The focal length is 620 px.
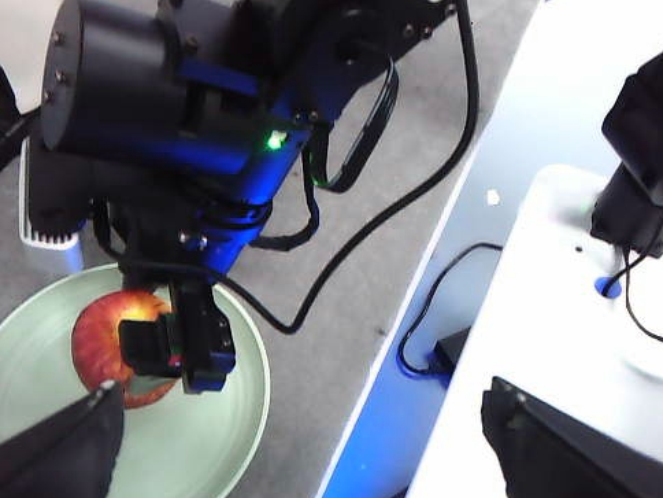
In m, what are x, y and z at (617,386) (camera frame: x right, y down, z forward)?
(0.196, 0.095, 0.435)

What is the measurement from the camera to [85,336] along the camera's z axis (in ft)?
1.042

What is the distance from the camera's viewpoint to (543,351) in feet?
1.463

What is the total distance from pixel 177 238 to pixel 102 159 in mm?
58

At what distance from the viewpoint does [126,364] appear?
11.96 inches

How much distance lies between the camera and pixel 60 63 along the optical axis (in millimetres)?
225

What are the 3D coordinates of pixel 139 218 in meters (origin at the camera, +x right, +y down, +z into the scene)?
(-0.089, -0.014, 0.285)

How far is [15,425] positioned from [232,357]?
20.7 centimetres

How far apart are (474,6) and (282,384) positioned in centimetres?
44.3

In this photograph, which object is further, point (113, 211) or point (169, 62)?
point (113, 211)

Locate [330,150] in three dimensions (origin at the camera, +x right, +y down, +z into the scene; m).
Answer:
(-0.001, -0.086, 0.544)

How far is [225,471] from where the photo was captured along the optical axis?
38.7cm

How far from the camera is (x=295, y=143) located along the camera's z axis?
0.265m

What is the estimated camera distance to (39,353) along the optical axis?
0.428m

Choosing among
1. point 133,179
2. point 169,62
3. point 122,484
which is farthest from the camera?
point 122,484

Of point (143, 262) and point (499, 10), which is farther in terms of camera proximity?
point (499, 10)

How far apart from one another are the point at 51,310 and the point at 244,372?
0.147 m

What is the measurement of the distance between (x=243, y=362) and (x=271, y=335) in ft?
0.110

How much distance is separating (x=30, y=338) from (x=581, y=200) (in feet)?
1.421

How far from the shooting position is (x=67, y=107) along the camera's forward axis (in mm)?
218

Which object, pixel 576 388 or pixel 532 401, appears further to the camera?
pixel 576 388

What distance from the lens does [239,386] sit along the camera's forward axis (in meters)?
0.422

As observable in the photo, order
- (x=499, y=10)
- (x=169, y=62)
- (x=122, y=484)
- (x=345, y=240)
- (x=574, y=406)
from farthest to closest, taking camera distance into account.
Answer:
(x=499, y=10) > (x=345, y=240) > (x=574, y=406) > (x=122, y=484) > (x=169, y=62)
